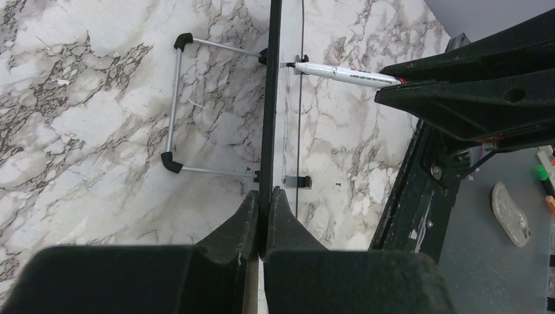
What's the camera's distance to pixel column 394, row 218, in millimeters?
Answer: It's about 441 millimeters away.
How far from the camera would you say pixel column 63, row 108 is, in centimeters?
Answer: I'd say 24.7 centimeters.
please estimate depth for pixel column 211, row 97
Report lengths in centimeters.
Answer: About 32.1 centimeters.
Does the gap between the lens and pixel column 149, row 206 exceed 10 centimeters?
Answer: Yes
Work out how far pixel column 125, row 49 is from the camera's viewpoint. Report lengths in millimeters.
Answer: It's about 283 millimeters away.
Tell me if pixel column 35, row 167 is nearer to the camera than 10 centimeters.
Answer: No
